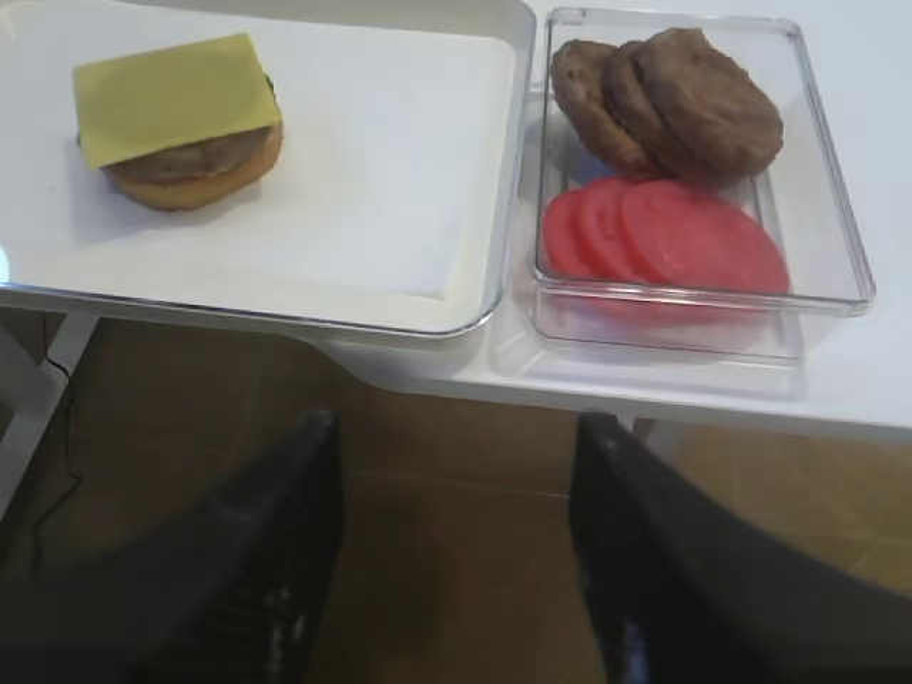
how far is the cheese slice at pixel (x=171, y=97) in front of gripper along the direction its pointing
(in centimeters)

In the gripper's forward direction, the gap from the tips to the cheese slice at pixel (x=171, y=97) measures 25.9 cm.

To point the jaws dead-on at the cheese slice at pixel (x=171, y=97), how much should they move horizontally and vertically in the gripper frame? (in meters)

Aligning the claw with the cheese slice at pixel (x=171, y=97) in gripper coordinates takes 0.141 m to the left and 0.043 m up.

